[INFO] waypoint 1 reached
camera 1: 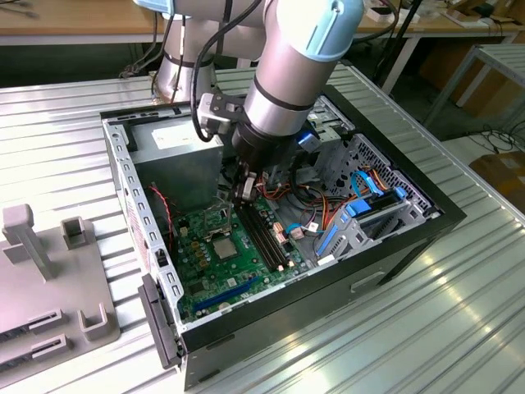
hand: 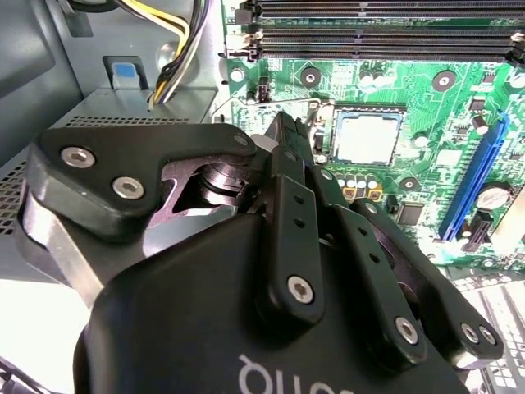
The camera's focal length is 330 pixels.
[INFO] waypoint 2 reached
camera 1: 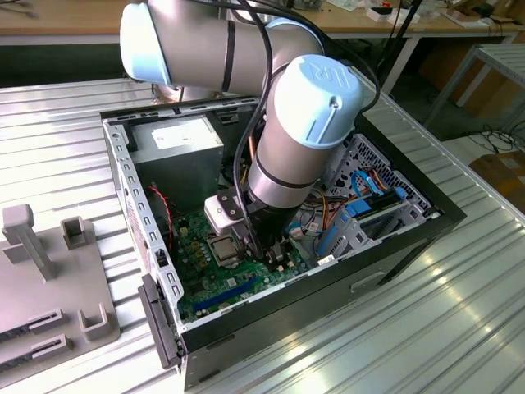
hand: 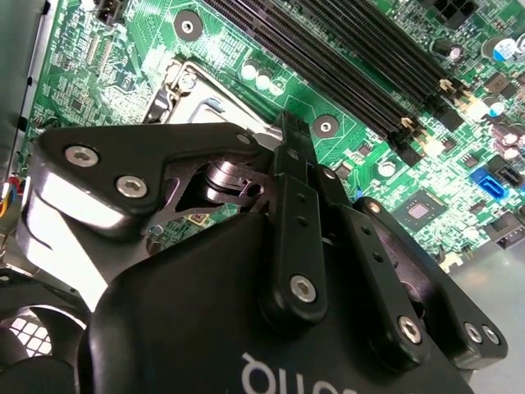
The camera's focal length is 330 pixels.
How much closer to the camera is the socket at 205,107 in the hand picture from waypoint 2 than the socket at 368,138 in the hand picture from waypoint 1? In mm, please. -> 55
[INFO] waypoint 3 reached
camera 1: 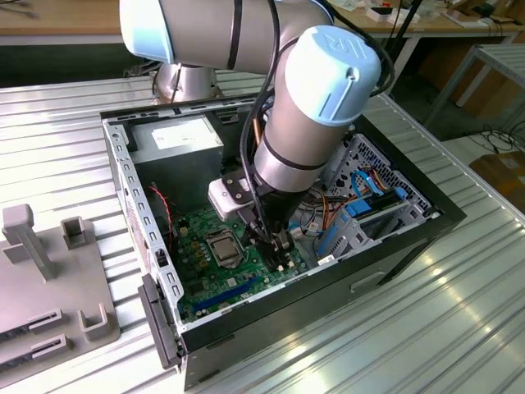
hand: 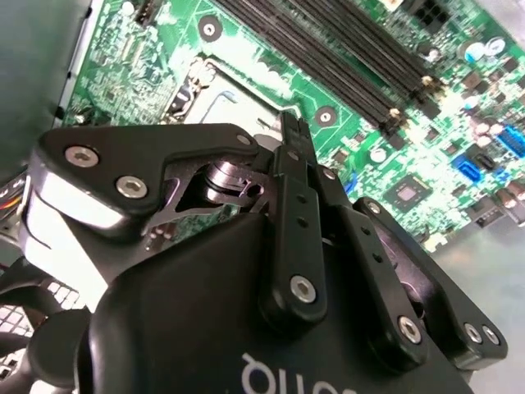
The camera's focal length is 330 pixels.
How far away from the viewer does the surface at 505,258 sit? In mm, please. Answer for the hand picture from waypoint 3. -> 212
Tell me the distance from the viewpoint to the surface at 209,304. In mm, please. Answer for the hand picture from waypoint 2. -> 64
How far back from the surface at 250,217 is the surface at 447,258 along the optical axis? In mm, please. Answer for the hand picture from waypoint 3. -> 133
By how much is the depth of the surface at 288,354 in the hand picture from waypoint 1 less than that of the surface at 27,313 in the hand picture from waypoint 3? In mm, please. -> 102
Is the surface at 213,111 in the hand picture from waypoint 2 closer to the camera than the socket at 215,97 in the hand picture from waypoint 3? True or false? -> True
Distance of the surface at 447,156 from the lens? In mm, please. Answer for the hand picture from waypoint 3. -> 185
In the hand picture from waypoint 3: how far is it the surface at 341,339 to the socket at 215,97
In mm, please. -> 141
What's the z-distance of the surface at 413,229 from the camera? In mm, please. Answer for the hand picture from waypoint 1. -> 261
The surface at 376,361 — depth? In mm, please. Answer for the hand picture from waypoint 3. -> 71
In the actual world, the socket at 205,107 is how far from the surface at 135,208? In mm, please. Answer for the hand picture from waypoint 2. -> 91
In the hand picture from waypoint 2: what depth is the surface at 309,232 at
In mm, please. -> 88
